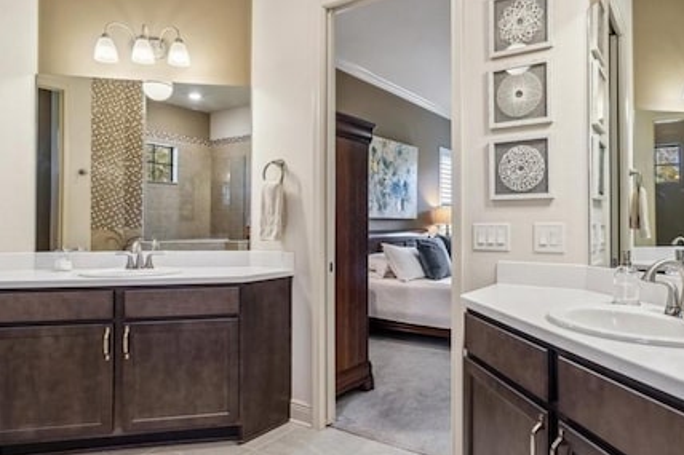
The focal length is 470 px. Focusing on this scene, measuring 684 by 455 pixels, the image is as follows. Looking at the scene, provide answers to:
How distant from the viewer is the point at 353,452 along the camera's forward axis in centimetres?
230

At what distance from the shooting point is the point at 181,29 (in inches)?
115

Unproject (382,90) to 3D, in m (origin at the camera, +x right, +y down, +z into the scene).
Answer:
(0.47, -1.54, 5.31)

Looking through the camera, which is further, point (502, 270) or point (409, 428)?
point (409, 428)

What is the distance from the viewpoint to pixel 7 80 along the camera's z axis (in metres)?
2.63

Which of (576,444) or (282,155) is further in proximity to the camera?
(282,155)

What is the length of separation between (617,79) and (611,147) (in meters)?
0.25

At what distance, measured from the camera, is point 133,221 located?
2.80 metres

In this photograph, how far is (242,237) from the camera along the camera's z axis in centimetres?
289

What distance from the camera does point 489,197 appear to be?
2.02 metres

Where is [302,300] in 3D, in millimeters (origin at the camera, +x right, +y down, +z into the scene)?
(-213, 416, 2674)

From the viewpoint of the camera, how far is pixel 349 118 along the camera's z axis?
2992 millimetres

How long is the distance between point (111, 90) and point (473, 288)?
2.30 metres

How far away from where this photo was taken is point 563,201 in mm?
1845

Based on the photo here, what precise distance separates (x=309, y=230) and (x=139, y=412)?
3.98 ft

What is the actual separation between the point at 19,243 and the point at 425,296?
2.97 meters

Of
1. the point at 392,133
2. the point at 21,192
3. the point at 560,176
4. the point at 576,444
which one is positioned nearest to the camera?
the point at 576,444

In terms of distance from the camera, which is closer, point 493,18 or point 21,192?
point 493,18

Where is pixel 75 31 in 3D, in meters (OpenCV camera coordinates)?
(-1.51, -1.12, 2.80)

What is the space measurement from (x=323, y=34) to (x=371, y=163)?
2.50 metres

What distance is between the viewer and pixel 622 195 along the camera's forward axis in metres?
1.66

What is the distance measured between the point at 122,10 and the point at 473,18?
2045 mm

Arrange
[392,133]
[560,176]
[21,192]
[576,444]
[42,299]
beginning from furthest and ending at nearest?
[392,133] → [21,192] → [42,299] → [560,176] → [576,444]
